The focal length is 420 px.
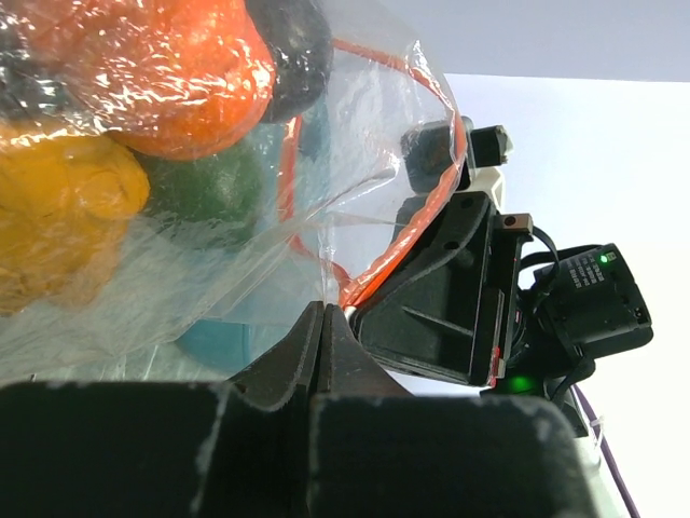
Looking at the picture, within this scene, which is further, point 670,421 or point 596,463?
point 670,421

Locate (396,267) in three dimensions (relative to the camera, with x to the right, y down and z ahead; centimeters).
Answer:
(2.4, 0.2, 19.3)

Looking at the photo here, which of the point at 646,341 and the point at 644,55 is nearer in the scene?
the point at 646,341

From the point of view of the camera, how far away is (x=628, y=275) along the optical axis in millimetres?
253

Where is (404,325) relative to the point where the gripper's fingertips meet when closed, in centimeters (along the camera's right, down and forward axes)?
(3.2, 1.0, 3.4)

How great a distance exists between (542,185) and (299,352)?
85.5cm

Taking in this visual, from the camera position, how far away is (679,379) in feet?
2.510

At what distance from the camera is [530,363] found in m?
0.307

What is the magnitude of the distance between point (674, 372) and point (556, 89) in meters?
0.586

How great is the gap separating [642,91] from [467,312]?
0.885 meters

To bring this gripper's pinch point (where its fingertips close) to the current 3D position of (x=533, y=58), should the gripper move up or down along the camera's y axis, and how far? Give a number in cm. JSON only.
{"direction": "up", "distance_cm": 40.8}

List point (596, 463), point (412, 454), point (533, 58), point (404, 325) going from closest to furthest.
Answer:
point (412, 454) → point (404, 325) → point (596, 463) → point (533, 58)

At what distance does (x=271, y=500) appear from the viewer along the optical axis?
0.059 metres

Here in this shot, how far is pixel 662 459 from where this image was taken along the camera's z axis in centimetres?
75.3

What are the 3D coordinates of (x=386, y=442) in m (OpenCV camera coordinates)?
(0.003, 0.013, 0.031)

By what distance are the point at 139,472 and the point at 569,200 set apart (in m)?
0.923

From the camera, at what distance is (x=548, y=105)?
845 millimetres

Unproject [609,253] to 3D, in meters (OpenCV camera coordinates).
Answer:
(0.169, -0.006, 0.265)

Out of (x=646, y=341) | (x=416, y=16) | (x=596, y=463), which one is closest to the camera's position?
(x=646, y=341)

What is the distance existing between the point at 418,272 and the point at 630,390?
80.2 centimetres

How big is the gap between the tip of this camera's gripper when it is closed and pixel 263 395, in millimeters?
79

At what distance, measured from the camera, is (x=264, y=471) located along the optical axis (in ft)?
0.179

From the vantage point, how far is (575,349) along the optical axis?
0.945 feet

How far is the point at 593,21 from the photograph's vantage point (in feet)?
2.286

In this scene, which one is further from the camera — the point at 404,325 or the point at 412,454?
the point at 404,325

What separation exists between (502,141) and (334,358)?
21.0cm

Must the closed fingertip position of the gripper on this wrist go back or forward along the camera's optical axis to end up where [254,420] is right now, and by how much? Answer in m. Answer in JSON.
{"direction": "back", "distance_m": 0.107}
